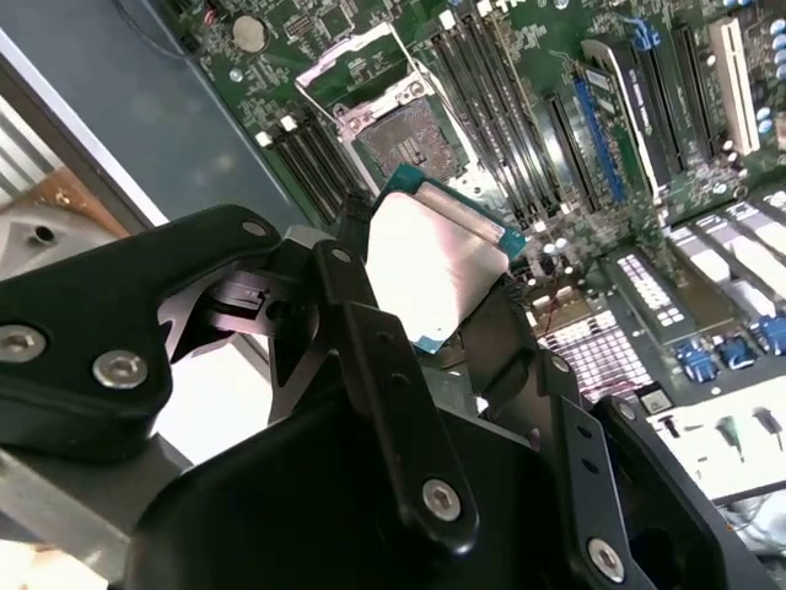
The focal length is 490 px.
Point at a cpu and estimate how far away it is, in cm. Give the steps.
Position in the image: (432, 261)
Opposite edges: (370, 223), (483, 300)
Span in the image = sqrt((483 - 370)**2 + (300 - 223)**2) = 137 px
True span ~ 4.2 cm
Distance = focal length * true span / span in the image = 490 * 4.2 / 137 = 15.0 cm
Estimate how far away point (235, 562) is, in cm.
5.2
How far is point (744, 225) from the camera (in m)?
0.323
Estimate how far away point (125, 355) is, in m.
0.065
